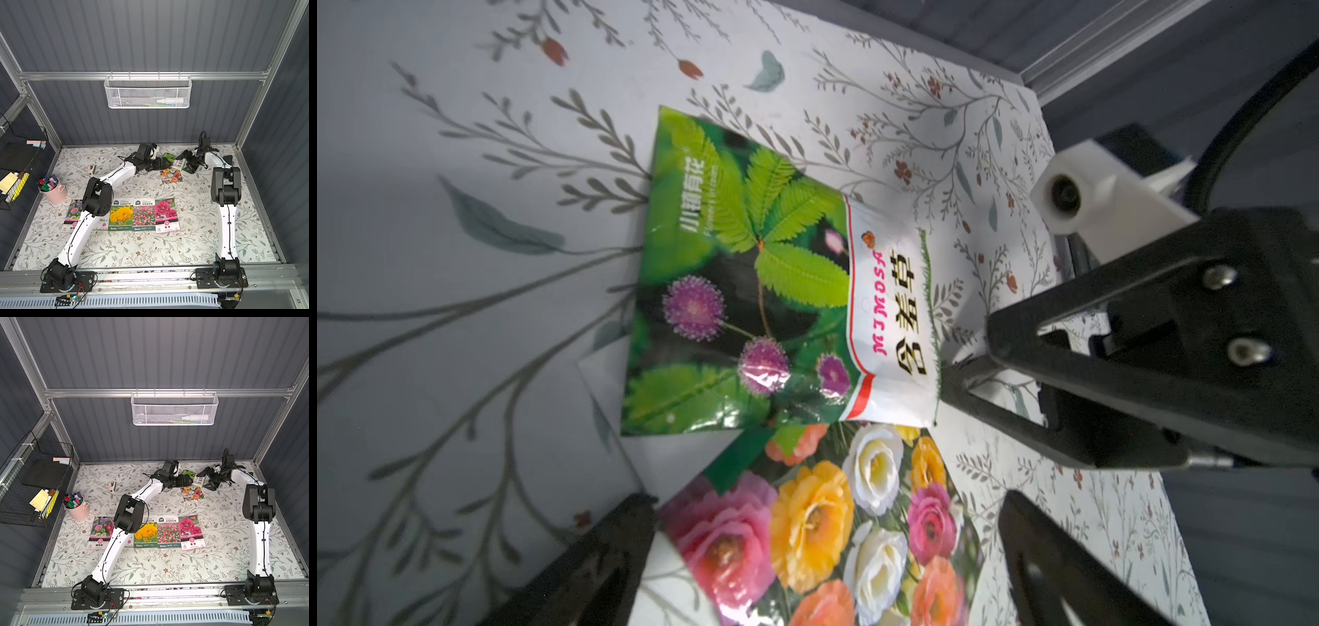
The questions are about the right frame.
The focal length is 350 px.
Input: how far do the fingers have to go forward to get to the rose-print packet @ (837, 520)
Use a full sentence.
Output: To be level with the rose-print packet @ (837, 520), the gripper must still advance 2.4 cm.
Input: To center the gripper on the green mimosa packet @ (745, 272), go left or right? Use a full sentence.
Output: To grasp the green mimosa packet @ (745, 272), the jaws have to slide left.
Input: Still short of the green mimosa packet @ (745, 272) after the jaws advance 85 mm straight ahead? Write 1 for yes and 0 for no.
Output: 0
